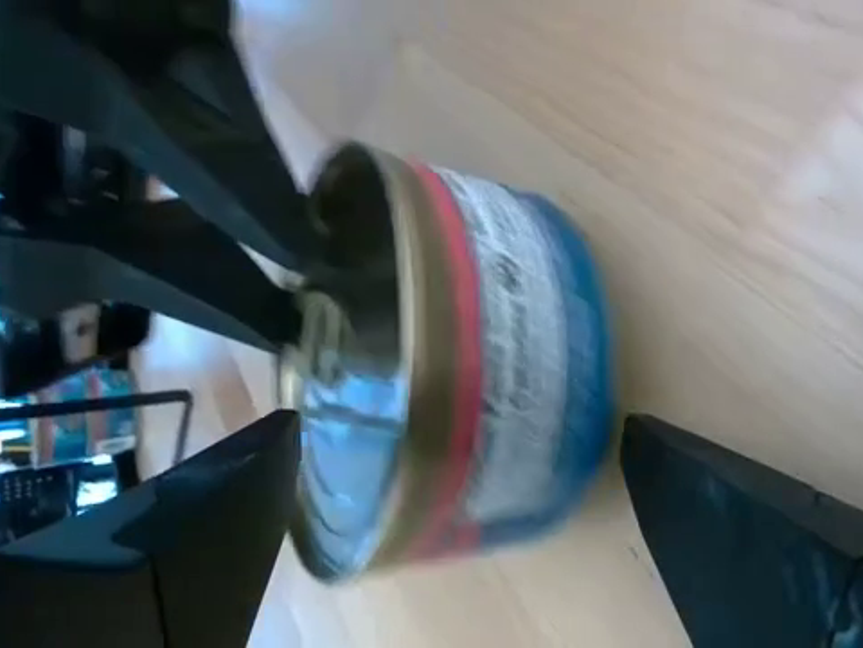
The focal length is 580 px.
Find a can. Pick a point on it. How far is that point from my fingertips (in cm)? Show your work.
Where the fingertips would meet: at (467, 431), depth ≈ 11.0 cm
Can: at (446, 369), depth ≈ 8.7 cm
Forward = object depth - fingertip depth = 8.7 - 11.0 = -2.3 cm
Right of the fingertips ≈ -0.5 cm
Down from the fingertips ≈ -1.3 cm
Total distance = sqrt(forward^2 + right^2 + down^2) = sqrt((-2.3)^2 + (-0.5)^2 + (-1.3)^2) = 2.7 cm
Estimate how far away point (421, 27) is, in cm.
16.3
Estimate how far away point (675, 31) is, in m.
0.103
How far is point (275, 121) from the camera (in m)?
0.249
